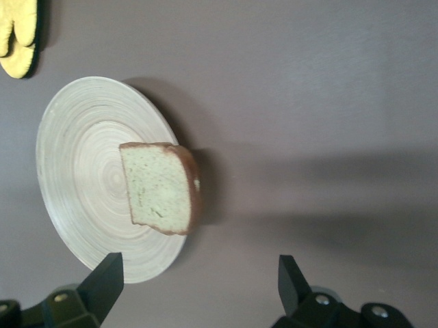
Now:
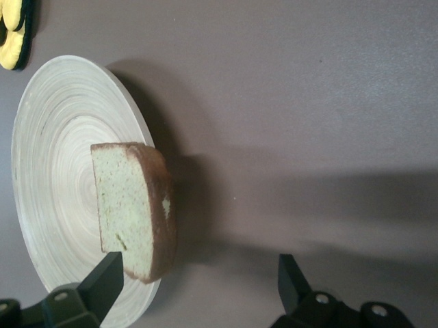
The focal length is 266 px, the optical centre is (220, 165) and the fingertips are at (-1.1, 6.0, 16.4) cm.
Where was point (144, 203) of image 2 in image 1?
[181, 182]
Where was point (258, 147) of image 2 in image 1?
[251, 143]
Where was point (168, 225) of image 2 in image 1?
[199, 195]
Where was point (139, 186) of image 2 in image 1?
[177, 172]
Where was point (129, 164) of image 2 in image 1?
[167, 158]
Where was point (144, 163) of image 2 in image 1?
[182, 157]
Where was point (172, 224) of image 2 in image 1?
[200, 195]
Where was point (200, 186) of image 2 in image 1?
[209, 171]
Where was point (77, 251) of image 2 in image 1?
[104, 228]
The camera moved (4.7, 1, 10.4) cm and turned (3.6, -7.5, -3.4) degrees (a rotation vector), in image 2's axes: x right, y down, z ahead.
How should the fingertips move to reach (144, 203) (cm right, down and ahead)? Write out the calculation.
Same point in image 1: (181, 182)
Lens distortion: small
Corrected for the turn = (181, 182) rotated by (-3.6, 7.5, 3.4) degrees = (215, 197)
Shift in x = 215 - 144 = 71 px
Pixels from centre = 215 - 220 = -5 px
Depth = (focal length * move right - pixels from centre * move ahead) / shift = (266 * 4.7 - (-5) * 10.4) / 71 = (1250.2 - (-52)) / 71 = 1302.2 / 71 = 18.3 cm
Right of the camera = (x - centre x) * depth / focal length = (144 - 220) * 18.3 / 266 = -5.2 cm
Down from the camera = (y - centre y) * depth / focal length = (203 - 165) * 18.3 / 266 = 2.6 cm
Offset = (right, down, depth) - fingertips = (-5.2, 2.6, 18.3) - (-1.1, 6.0, 16.4) = (-4.1, -3.4, 1.9) cm
Between the fingers? no
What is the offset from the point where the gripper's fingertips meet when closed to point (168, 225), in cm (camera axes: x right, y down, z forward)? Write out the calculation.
Same point in image 1: (199, 195)
Lens distortion: small
Corrected for the turn = (199, 195) rotated by (-3.6, 7.5, 3.4) degrees = (232, 212)
Shift in x = 232 - 168 = 64 px
Pixels from centre = 232 - 220 = 12 px
Depth = (focal length * move right - pixels from centre * move ahead) / shift = (266 * 4.7 - 12 * 10.4) / 64 = (1250.2 - 124.8) / 64 = 1125.4 / 64 = 17.6 cm
Right of the camera = (x - centre x) * depth / focal length = (168 - 220) * 17.6 / 266 = -3.4 cm
Down from the camera = (y - centre y) * depth / focal length = (225 - 165) * 17.6 / 266 = 4.0 cm
Offset = (right, down, depth) - fingertips = (-3.4, 4.0, 17.6) - (-1.1, 6.0, 16.4) = (-2.3, -2.0, 1.2) cm
Between the fingers? no
